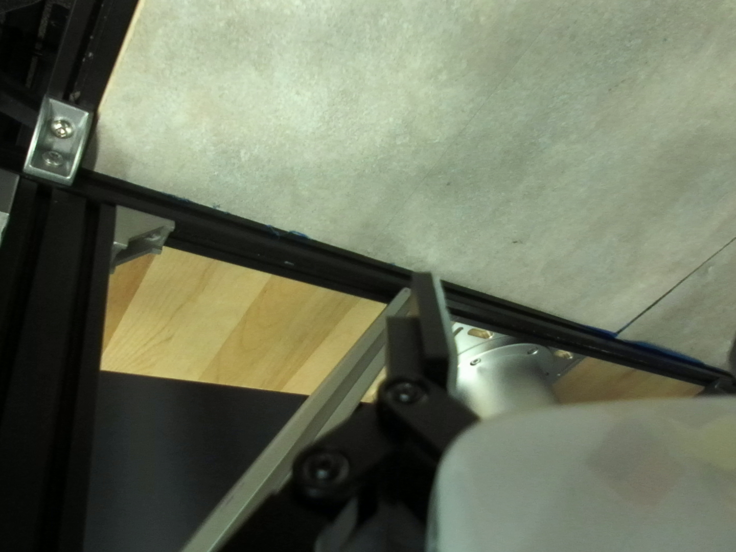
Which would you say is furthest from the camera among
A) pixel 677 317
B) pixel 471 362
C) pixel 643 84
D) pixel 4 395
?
pixel 677 317

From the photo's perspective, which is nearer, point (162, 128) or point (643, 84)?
point (162, 128)

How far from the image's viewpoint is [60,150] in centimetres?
23.6

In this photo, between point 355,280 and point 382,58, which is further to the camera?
point 355,280

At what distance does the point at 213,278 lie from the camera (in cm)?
33.9

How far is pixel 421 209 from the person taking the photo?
13.26 inches

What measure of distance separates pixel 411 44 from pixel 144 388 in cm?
33.8

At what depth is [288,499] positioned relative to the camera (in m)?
0.09

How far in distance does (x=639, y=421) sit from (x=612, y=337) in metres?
0.49

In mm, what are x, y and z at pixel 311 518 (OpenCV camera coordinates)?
(-9, 40, 90)

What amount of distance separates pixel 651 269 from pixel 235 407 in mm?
378

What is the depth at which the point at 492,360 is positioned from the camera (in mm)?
478

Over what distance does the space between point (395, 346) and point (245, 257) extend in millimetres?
187

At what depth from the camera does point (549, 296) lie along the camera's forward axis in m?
0.45

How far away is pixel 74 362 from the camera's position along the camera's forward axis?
189mm

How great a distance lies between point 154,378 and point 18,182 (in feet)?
0.76

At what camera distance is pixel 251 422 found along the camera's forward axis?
1.663 ft

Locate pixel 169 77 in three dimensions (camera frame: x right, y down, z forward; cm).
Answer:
(-8.7, -8.7, 23.8)

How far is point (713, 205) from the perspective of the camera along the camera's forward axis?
0.42 meters

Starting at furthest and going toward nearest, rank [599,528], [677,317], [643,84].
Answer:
1. [677,317]
2. [643,84]
3. [599,528]

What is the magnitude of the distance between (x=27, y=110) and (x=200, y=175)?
15.4 cm

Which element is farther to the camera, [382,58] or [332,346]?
[332,346]

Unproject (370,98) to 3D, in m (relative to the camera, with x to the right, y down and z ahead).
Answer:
(0.001, -0.089, 0.273)
